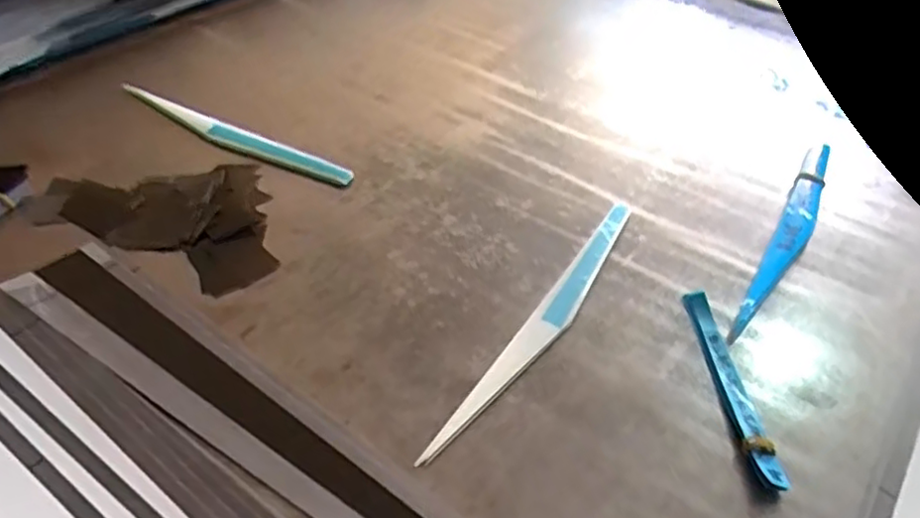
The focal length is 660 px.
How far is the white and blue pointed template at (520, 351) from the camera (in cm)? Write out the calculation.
Edges: (626, 204), (424, 465)
Actual size across the line of sight ≈ 32.7 cm
Apparent size = √((626 - 424)² + (465 - 204)²) = 330 px
Distance = focal length · actual size / apparent size = 660 · 32.7 / 330 = 65.4 cm
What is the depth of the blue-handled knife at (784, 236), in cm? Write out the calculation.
Edges: (817, 146), (731, 344)
Actual size across the line of sight ≈ 24.7 cm
Apparent size = √((817 - 731)² + (344 - 146)²) = 216 px
Distance = focal length · actual size / apparent size = 660 · 24.7 / 216 = 75.5 cm
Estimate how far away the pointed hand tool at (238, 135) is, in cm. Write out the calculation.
Edges: (123, 88), (353, 177)
Actual size across the line of sight ≈ 30.7 cm
Apparent size = √((353 - 123)² + (177 - 88)²) = 247 px
Distance = focal length · actual size / apparent size = 660 · 30.7 / 247 = 82.0 cm
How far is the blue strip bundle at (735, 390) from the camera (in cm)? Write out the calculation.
Edges: (687, 293), (777, 491)
Actual size across the line of sight ≈ 19.8 cm
Apparent size = √((777 - 687)² + (491 - 293)²) = 217 px
Distance = focal length · actual size / apparent size = 660 · 19.8 / 217 = 60.2 cm
